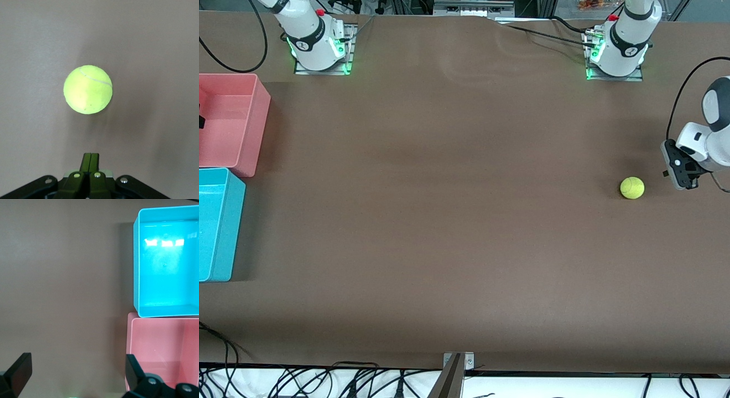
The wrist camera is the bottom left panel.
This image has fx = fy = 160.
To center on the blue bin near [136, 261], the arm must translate right.
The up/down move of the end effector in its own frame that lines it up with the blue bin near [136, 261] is 14.1 centimeters up.
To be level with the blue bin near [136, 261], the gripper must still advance 37.8 centimeters.
